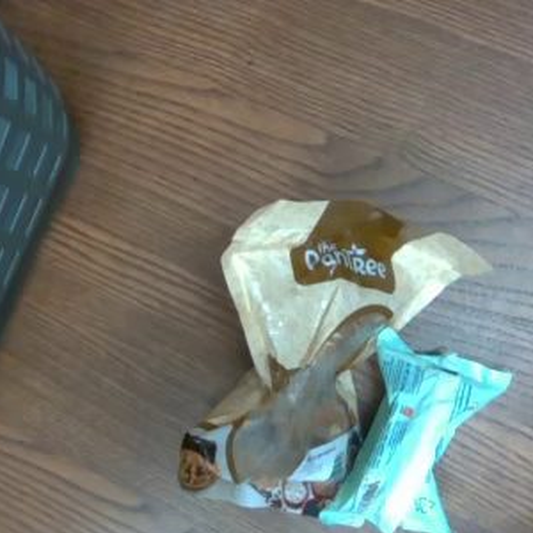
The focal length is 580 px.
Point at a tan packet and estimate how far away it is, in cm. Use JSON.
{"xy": [331, 265], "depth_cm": 31.2}
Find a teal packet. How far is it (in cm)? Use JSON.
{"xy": [441, 388], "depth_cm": 33.3}
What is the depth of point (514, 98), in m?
0.364
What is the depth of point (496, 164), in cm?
36.7
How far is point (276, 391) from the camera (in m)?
0.314
